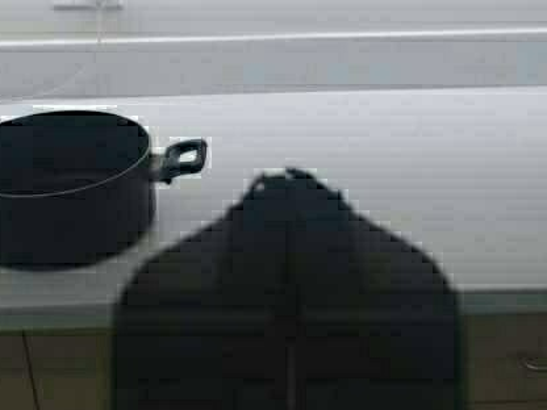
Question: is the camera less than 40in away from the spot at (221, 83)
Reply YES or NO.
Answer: NO

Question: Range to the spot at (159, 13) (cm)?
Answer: It's about 120cm away.

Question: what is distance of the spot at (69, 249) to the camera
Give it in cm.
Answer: About 83cm.

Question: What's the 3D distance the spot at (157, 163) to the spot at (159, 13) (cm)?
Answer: Just about 36cm.

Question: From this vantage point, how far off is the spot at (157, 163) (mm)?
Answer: About 926mm from the camera.

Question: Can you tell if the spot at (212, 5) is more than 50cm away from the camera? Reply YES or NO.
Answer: YES

